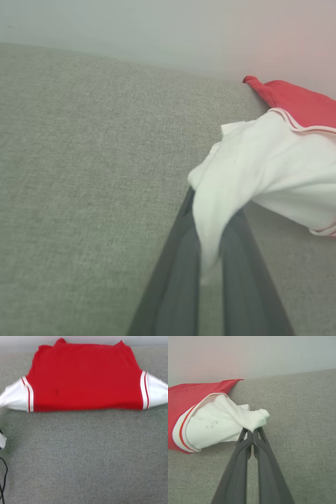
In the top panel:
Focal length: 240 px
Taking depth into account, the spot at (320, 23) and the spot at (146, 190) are 15in apart.
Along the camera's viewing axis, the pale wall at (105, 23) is 16in out.
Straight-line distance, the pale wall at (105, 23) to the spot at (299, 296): 18in.
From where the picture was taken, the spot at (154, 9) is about 14in away.
